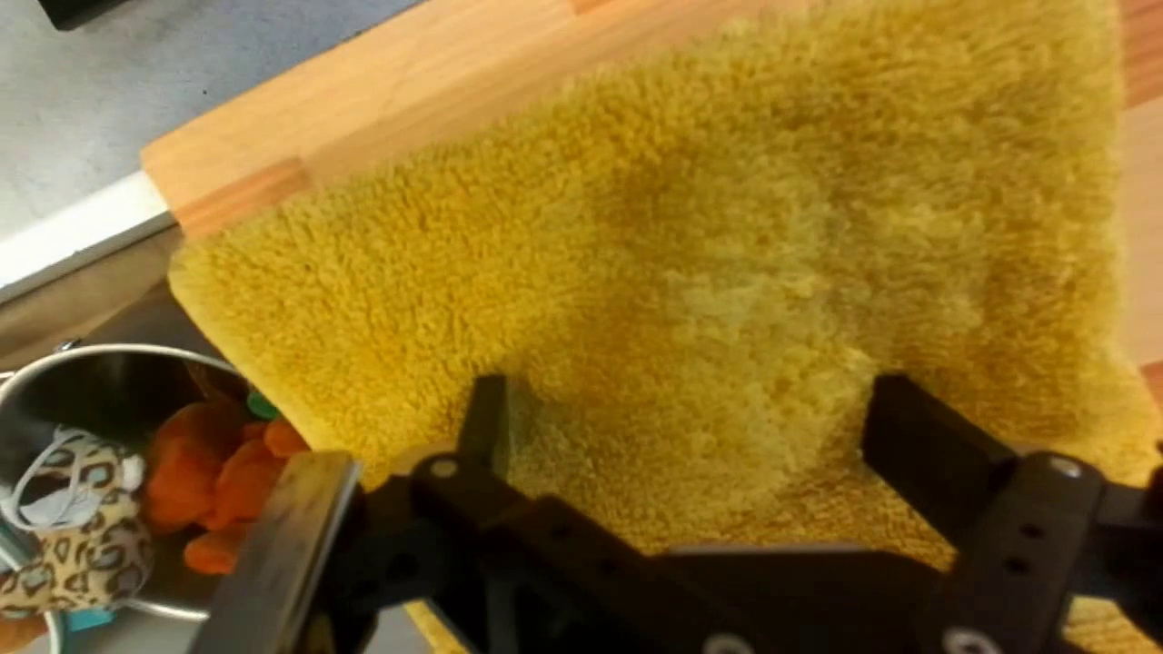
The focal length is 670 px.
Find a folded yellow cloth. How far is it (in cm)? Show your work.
Pixel: (591, 244)
Edge pixels: (222, 352), (1118, 260)
Size in pixels = sqrt((1118 - 222)^2 + (352 - 260)^2) = 901 px
Actual size: about 19.0 cm
Depth = focal length * actual size / size in pixels = 670 * 19.0 / 901 = 14.1 cm
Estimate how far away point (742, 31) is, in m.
0.123
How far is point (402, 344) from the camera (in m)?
0.150
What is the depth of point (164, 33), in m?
0.708
